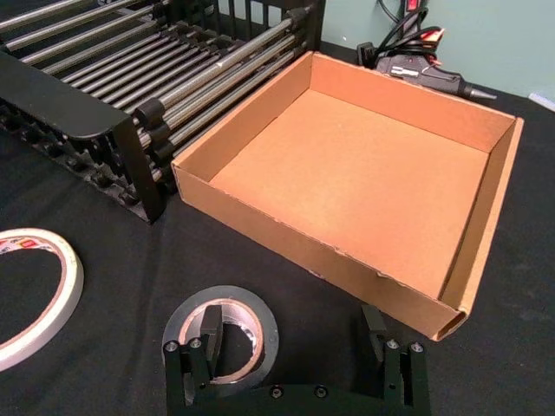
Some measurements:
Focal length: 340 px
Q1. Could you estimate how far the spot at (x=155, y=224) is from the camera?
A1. Approximately 25.3 cm.

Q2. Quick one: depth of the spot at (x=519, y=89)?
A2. About 37.2 cm from the camera.

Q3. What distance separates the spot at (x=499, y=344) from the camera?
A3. Looks like 20.1 cm.

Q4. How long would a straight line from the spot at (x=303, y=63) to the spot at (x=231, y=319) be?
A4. Straight line: 25.6 cm.

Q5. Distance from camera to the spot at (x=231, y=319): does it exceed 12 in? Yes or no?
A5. no

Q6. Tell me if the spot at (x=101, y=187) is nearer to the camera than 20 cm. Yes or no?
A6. no

